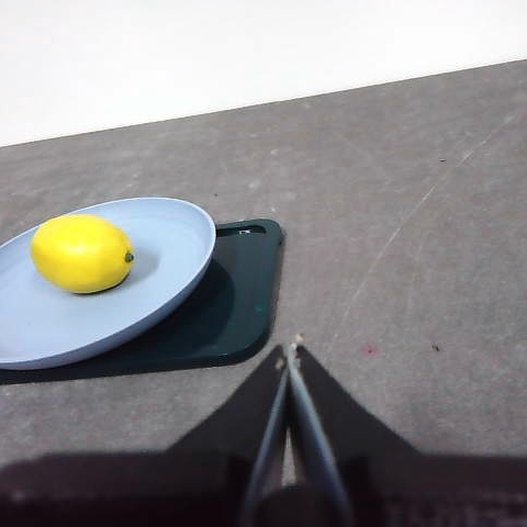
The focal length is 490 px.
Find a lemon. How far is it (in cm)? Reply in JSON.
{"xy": [80, 253], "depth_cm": 33.9}
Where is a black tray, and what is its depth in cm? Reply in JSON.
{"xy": [220, 326], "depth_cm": 32.2}
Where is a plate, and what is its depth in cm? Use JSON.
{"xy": [6, 318], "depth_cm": 36.0}
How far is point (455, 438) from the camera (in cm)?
23.4
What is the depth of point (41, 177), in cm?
63.2
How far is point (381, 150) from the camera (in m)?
0.521
